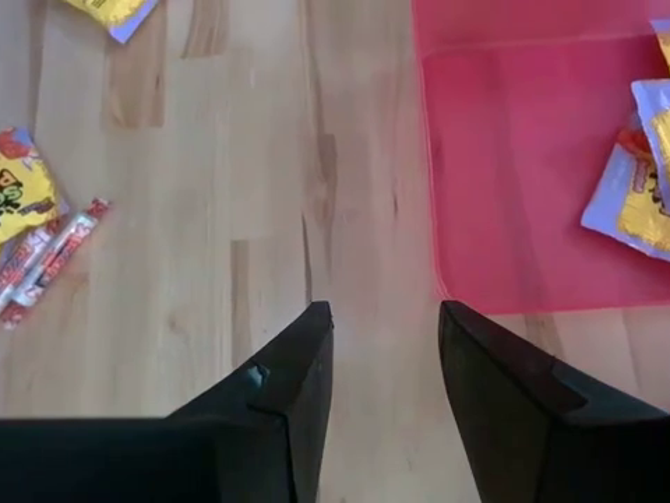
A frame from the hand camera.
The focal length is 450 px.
Question: From where this photo was taken, how far away is the spot at column 302, row 227? [centimetres] A rough figure will do.
Answer: 27

Question: From where this photo was taken, how far away is the spot at column 494, row 336? [centimetres] A rough figure will do.
Answer: 9

Question: From where this photo was taken, how far away is the spot at column 302, row 298? [centimetres] A rough figure will do.
Answer: 26

Question: From where this photo was taken, how far away is the spot at column 351, row 101? [centimetres] A rough figure will do.
Answer: 29

Question: From where this photo was taken, how far away is the spot at column 358, row 292? [centimetres] A rough figure will do.
Answer: 26

